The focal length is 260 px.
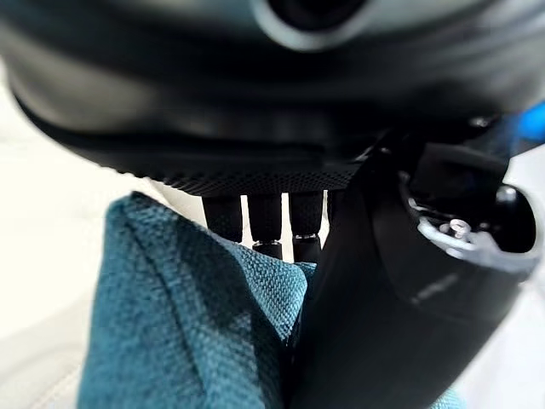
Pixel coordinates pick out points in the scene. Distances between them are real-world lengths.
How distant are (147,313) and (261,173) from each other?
0.157 ft

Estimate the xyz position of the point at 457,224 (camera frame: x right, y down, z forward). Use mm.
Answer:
(37, 2, 56)

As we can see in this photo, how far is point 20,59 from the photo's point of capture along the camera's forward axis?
0.044m

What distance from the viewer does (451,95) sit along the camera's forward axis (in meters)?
0.050

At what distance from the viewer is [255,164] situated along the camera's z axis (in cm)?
6.9

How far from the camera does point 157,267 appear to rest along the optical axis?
0.070m

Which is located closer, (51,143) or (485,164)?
(485,164)

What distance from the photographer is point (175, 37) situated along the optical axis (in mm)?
40

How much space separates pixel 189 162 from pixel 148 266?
30mm

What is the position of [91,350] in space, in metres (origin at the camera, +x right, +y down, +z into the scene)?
(-0.047, 0.033, 0.063)

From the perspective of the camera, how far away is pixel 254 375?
2.89 inches

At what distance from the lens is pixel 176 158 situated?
6.6 centimetres

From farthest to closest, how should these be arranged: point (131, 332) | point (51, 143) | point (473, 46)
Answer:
point (51, 143) > point (131, 332) > point (473, 46)

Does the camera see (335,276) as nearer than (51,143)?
Yes

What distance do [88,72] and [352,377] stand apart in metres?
0.088

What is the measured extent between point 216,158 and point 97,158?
3.0 centimetres

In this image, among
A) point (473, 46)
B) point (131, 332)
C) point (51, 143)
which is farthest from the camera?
point (51, 143)

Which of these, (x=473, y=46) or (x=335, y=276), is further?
(x=335, y=276)

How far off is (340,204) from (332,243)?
0.42 inches

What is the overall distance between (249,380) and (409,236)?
0.190ft

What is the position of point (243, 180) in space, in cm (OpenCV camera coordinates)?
(-1.3, -1.1, 8.2)

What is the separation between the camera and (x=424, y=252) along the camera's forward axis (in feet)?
0.166

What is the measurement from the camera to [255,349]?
7.7 centimetres
